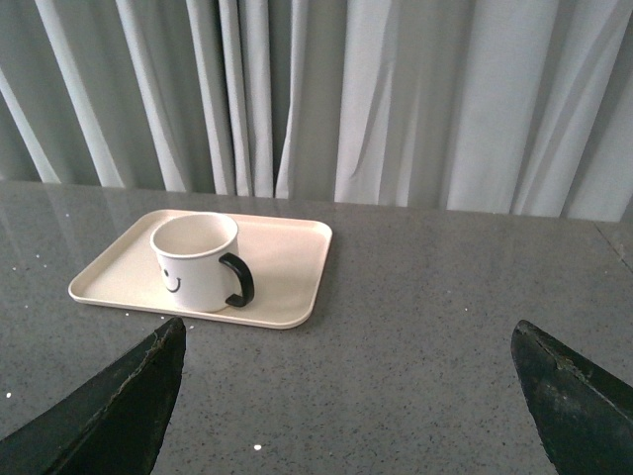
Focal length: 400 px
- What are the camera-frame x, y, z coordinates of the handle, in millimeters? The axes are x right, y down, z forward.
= (-92, 18, 417)
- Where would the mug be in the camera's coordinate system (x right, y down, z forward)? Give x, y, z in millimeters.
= (-119, 31, 414)
